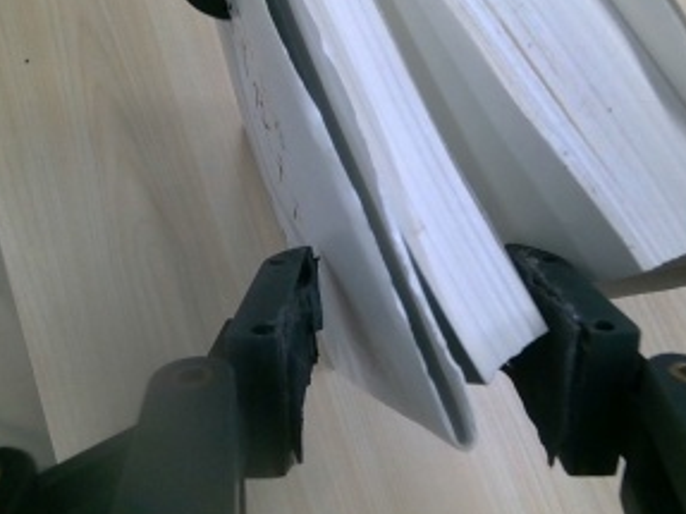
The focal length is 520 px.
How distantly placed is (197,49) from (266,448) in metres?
0.276

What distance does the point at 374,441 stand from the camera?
268 mm

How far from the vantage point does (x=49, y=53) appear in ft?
0.961

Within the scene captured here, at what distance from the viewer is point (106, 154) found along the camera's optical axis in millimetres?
286

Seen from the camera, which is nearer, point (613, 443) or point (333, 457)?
point (613, 443)

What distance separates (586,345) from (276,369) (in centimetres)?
4.4

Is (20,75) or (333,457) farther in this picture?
(20,75)

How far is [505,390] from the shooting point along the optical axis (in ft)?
0.905

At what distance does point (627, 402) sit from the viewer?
7.2 centimetres

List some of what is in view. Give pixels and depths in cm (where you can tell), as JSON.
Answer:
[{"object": "white book", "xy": [527, 151]}, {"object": "wooden table", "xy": [99, 187], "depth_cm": 28.2}]

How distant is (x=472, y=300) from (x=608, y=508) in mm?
252

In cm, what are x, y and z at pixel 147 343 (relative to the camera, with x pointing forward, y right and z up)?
(27.0, -10.0, -4.4)

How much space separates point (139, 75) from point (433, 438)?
10.05 inches

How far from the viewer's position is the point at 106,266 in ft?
0.904

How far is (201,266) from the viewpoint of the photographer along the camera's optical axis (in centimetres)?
27.9

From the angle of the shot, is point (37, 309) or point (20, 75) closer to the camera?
point (37, 309)

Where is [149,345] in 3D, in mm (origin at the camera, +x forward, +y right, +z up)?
(270, -99, -45)

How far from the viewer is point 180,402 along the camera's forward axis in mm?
64
